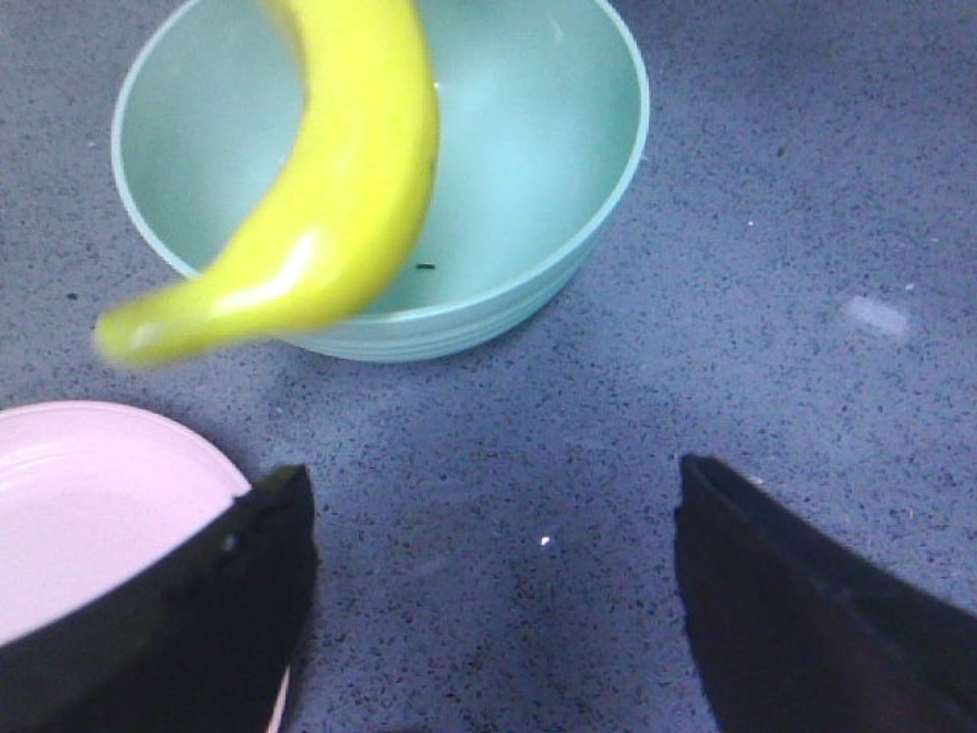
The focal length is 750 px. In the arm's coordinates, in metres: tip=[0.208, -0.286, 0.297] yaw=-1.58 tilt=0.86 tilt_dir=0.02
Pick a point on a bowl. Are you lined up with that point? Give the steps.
Bowl: pixel (541, 77)
Where the gripper would land if lowered straight down: (484, 667)
Error right in the picture ≈ 0.021 m
Error up in the picture ≈ 0.231 m
Picture right, in the arm's axes = (cos(yaw), sin(yaw)) = (cos(-1.58), sin(-1.58)) = (-0.009, -1.000)
Picture up, in the arm's axes = (-sin(yaw), cos(yaw)) = (1.000, -0.009)
Move = error right × picture right + error up × picture up = 0.021 × (-0.009, -1.000) + 0.231 × (1.000, -0.009) = (0.231, -0.023) m
Target = tip + move = (0.208, -0.286) + (0.231, -0.023) = (0.439, -0.309) m
Length of the move = √(0.231² + (-0.023)²) = 0.232 m
Lined up (within 0.02 m)? 0.232 ≥ 0.02, so no
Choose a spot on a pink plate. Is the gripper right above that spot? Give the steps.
Pink plate: pixel (107, 484)
Where the gripper would land if lowered straight down: (484, 667)
Error right in the picture ≈ -0.149 m
Error up in the picture ≈ 0.063 m
Picture right, in the arm's axes = (cos(yaw), sin(yaw)) = (cos(-1.58), sin(-1.58)) = (-0.009, -1.000)
Picture up, in the arm's axes = (-sin(yaw), cos(yaw)) = (1.000, -0.009)
Move = error right × picture right + error up × picture up = -0.149 × (-0.009, -1.000) + 0.063 × (1.000, -0.009) = (0.064, 0.148) m
Target = tip + move = (0.208, -0.286) + (0.064, 0.148) = (0.272, -0.138) m
Length of the move = √(0.064² + 0.148²) = 0.161 m
Lined up (within 0.02 m)? 0.161 ≥ 0.02, so no
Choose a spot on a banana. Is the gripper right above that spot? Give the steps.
Banana: pixel (330, 235)
Where the gripper would land if lowered straight down: (484, 667)
Error right in the picture ≈ -0.039 m
Error up in the picture ≈ 0.082 m
Picture right, in the arm's axes = (cos(yaw), sin(yaw)) = (cos(-1.58), sin(-1.58)) = (-0.009, -1.000)
Picture up, in the arm's axes = (-sin(yaw), cos(yaw)) = (1.000, -0.009)
Move = error right × picture right + error up × picture up = -0.039 × (-0.009, -1.000) + 0.082 × (1.000, -0.009) = (0.082, 0.038) m
Target = tip + move = (0.208, -0.286) + (0.082, 0.038) = (0.290, -0.248) m
Length of the move = √(0.082² + 0.038²) = 0.090 m
Lined up (within 0.02 m)? 0.090 ≥ 0.02, so no
